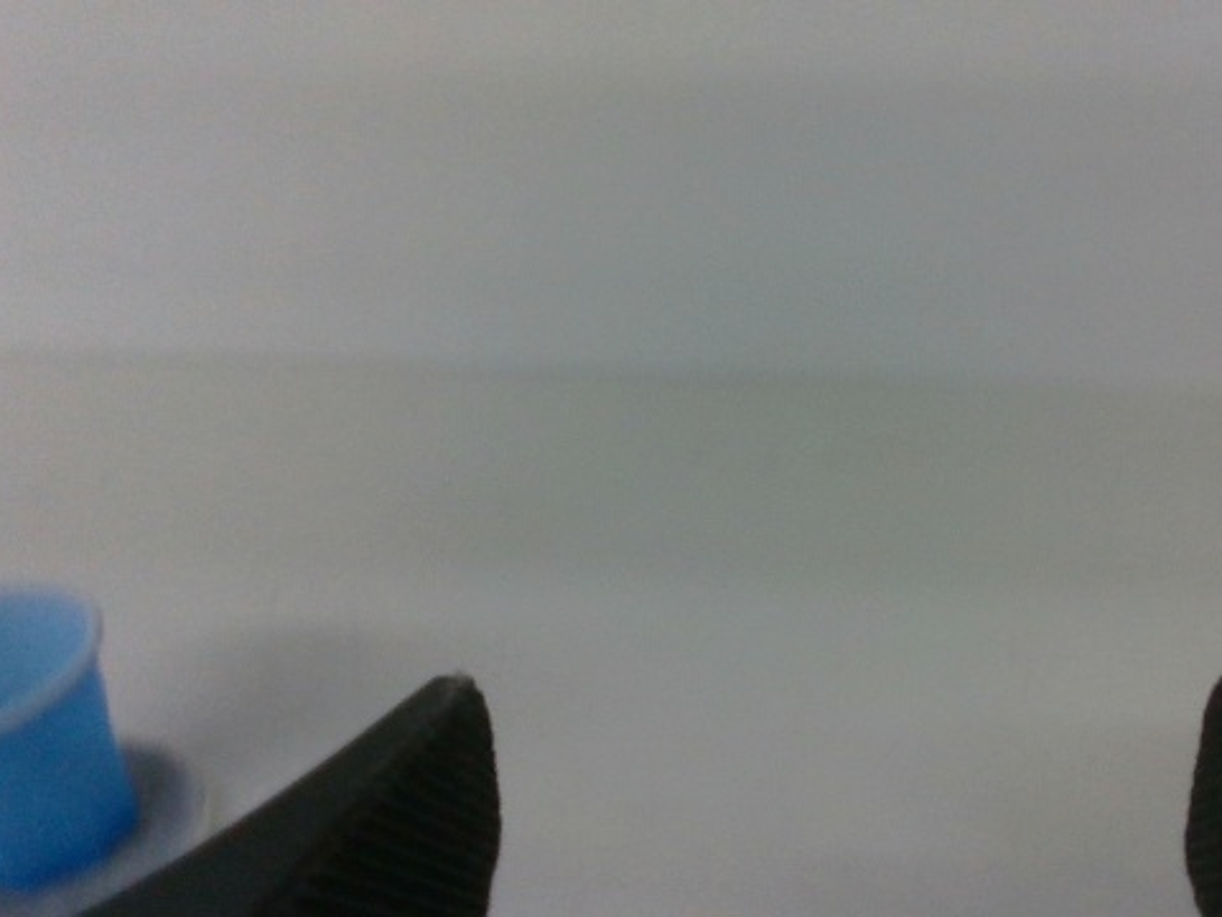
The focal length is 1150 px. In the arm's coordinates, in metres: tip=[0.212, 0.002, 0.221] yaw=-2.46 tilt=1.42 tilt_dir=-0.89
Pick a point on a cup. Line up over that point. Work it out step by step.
Cup: pixel (39, 742)
Spot straight below the gripper: below the image
Gap right in the image ≈ -0.217 m
Gap up in the image ≈ 0.157 m
Image right, in the arm's axes = (cos(yaw), sin(yaw)) = (cos(-2.46), sin(-2.46)) = (-0.777, -0.630)
Image up, in the arm's axes = (-sin(yaw), cos(yaw)) = (0.630, -0.777)
Move = gap right × image right + gap up × image up = -0.217 × (-0.777, -0.630) + 0.157 × (0.630, -0.777) = (0.268, 0.015) m
New position = tip + move = (0.212, 0.002) + (0.268, 0.015) = (0.480, 0.017) m
Length of the move = √(0.268² + 0.015²) = 0.268 m
Lined up before the move (within 0.02 m)? 0.268 ≥ 0.02, so no
